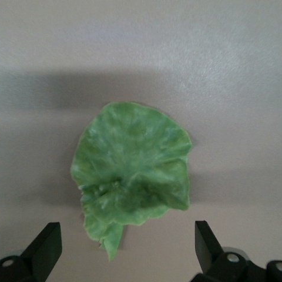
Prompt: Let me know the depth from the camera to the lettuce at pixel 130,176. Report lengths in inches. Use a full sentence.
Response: The estimated depth of the lettuce at pixel 130,176 from the camera is 8.2 in.

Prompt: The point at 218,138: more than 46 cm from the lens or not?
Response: nope

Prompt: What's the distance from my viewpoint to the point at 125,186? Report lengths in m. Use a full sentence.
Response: The distance from the camera to the point at 125,186 is 0.210 m.

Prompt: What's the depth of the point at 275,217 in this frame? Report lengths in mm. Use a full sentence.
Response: The point at 275,217 has a depth from the camera of 222 mm.

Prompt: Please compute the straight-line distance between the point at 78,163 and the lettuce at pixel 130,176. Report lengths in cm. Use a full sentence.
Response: The lettuce at pixel 130,176 lies at a distance from the point at 78,163 of about 4.9 cm.

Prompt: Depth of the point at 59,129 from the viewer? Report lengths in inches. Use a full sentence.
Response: The camera is separated from the point at 59,129 by 7.9 in.

